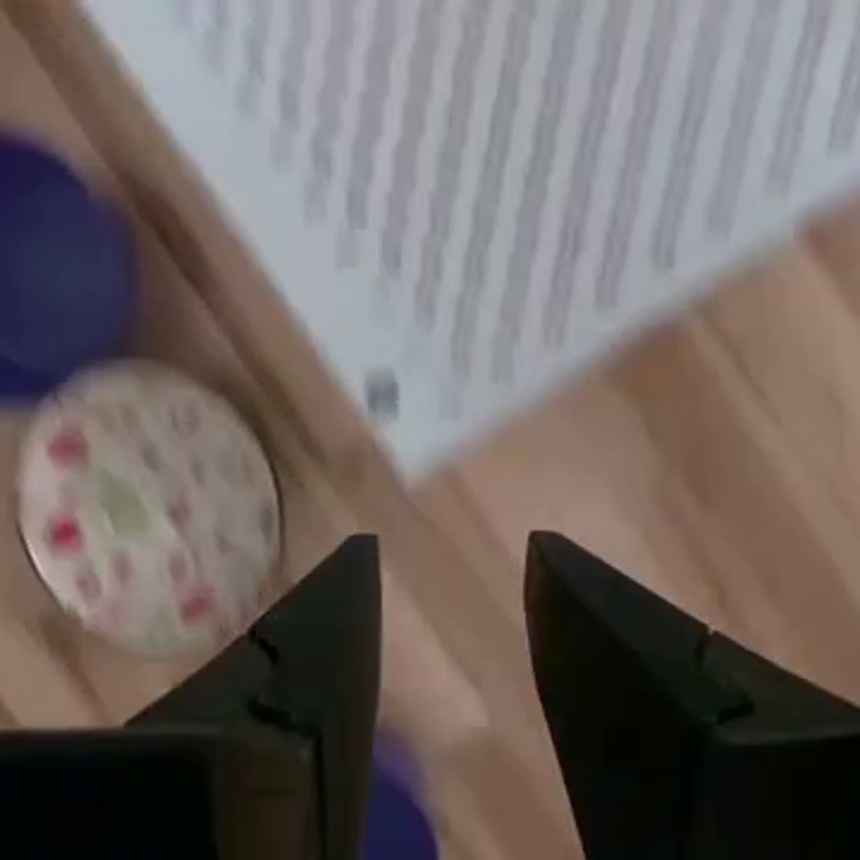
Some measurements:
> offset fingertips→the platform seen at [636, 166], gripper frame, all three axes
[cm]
5 cm to the right, then 5 cm up, then 11 cm forward
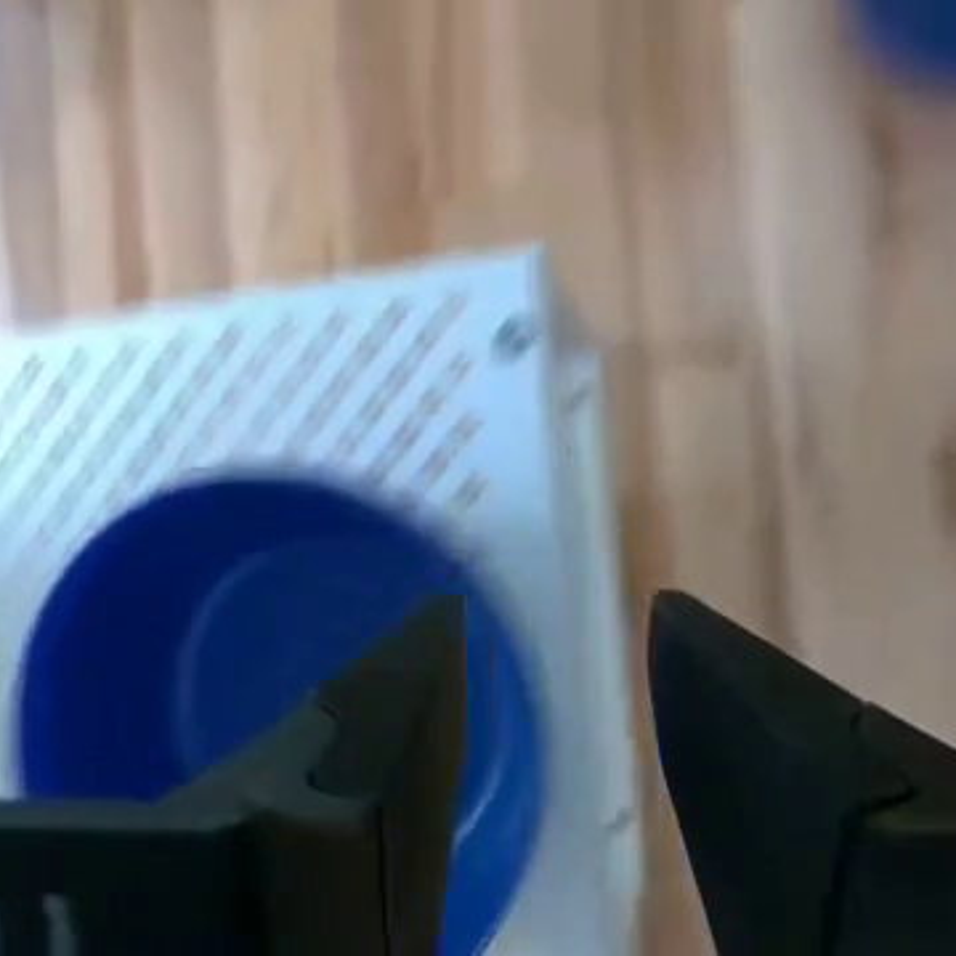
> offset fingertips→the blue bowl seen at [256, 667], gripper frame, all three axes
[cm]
7 cm to the left, then 6 cm down, then 9 cm forward
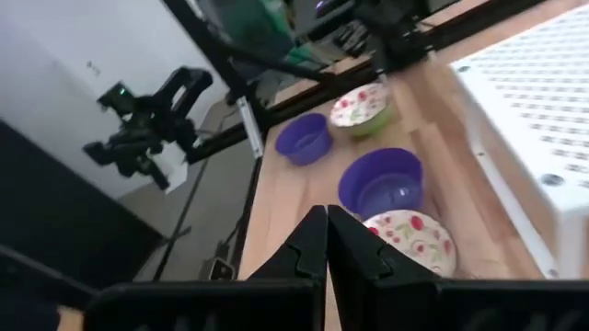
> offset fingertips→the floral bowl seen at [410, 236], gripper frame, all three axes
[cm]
12 cm to the right, then 14 cm down, then 20 cm forward
